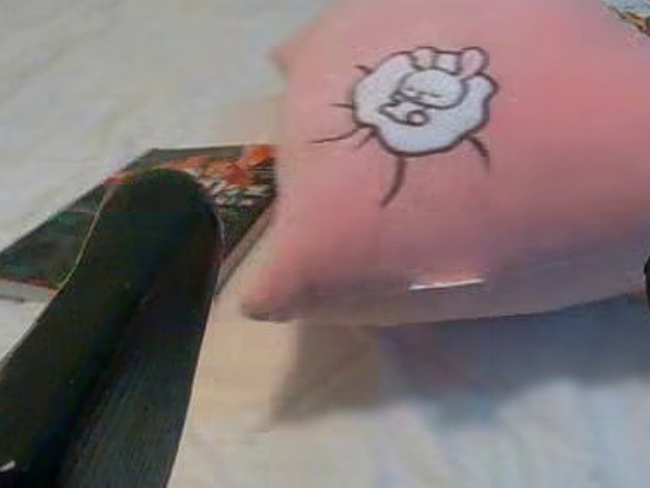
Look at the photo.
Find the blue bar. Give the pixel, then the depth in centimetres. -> I don't see a blue bar.
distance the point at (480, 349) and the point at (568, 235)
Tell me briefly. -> The point at (480, 349) and the point at (568, 235) are 9.2 cm apart.
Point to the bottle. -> I can't spot any bottle.
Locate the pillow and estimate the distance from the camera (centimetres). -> (516, 135), 29.4 cm
